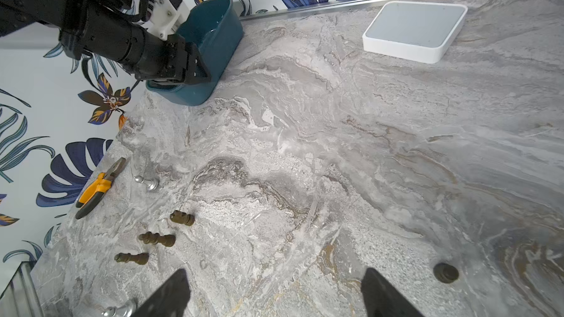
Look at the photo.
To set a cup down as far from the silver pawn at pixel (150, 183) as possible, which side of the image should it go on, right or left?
right
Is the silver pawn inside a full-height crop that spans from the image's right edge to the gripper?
no
